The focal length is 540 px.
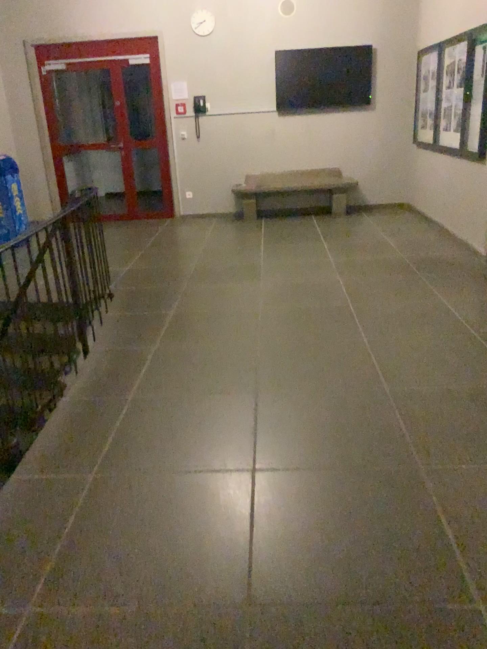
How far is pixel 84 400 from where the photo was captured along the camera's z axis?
9.53ft

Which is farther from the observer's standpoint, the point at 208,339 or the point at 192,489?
the point at 208,339

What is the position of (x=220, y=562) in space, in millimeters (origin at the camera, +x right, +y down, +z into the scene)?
(-72, 819, 1805)

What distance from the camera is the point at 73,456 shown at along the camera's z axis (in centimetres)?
244

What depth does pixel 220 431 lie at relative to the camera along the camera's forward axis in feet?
8.37

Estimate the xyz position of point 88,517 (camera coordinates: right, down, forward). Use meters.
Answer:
(-0.58, 0.76, 2.06)

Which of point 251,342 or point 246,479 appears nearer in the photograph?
point 246,479

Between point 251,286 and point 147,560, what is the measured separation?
9.73 feet

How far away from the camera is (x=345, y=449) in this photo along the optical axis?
2359 mm

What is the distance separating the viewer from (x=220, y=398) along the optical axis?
9.35 feet

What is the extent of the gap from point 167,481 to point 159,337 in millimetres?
1563

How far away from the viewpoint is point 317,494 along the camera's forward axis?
6.87 feet

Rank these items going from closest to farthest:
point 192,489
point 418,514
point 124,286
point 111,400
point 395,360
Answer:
point 418,514, point 192,489, point 111,400, point 395,360, point 124,286

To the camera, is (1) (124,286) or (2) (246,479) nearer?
(2) (246,479)

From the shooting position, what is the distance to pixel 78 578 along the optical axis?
5.85ft

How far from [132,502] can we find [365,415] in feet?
3.80

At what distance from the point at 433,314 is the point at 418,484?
6.34ft

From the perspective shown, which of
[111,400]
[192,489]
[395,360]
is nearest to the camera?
[192,489]

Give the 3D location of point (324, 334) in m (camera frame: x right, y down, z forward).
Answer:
(0.54, 0.11, 3.57)

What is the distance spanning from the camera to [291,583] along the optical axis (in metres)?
1.71

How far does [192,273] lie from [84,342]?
1786mm

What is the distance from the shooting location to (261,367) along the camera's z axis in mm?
3160

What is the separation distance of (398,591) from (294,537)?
383 mm
